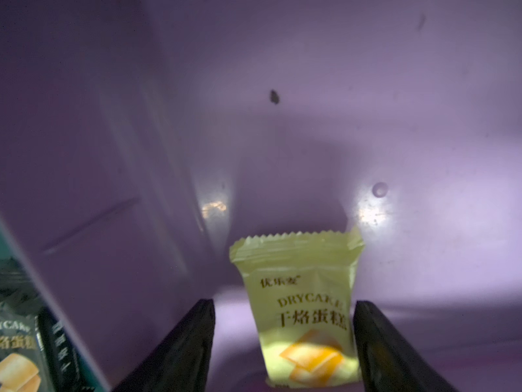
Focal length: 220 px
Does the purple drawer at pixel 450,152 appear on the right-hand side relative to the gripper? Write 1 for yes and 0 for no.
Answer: 1
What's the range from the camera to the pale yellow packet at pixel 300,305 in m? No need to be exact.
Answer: 0.09 m
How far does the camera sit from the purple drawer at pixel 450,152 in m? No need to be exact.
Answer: 0.09 m
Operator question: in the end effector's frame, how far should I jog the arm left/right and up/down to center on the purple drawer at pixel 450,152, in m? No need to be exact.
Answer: 0.07 m to the right, 0.06 m up
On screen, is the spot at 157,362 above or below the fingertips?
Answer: below
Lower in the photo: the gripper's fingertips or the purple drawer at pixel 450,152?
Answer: the gripper's fingertips
